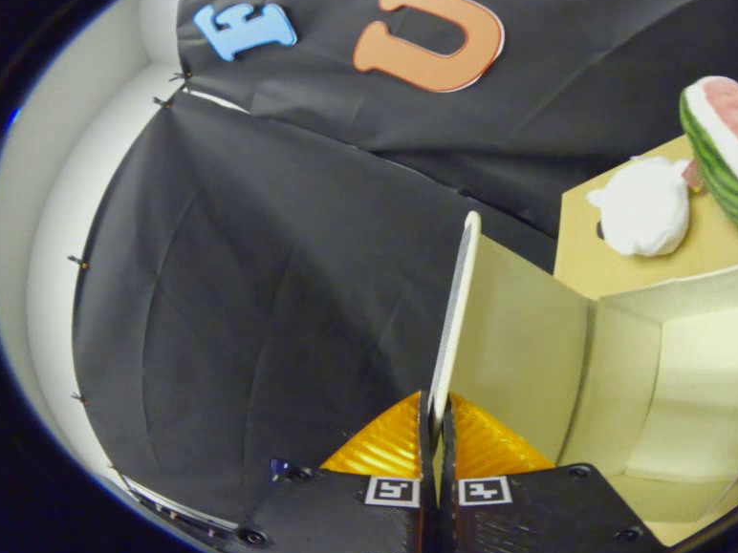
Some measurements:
Operator: Tell me the distance from the viewpoint to the spot at x=474, y=42. [centimeters] Write numbers in words.
Robot: Forty-two centimetres.
Operator: What is the depth value of the spot at x=535, y=457? [centimeters] Write numbers in words.
Robot: Seven centimetres.
Operator: What distance separates the spot at x=248, y=372 from the camera? [centimeters] Write numbers in words.
Robot: Ninety-three centimetres.
Operator: For this image, is the white plush toy at x=642, y=206 less than 20 centimetres away from the camera?
Robot: No.
Operator: Tell which is farther away: the spot at x=591, y=164 or the spot at x=228, y=143.
Robot: The spot at x=228, y=143.
Operator: For this image, determine the depth of the spot at x=202, y=324. [centimeters] Write numbers in words.
Robot: Ninety-one centimetres.
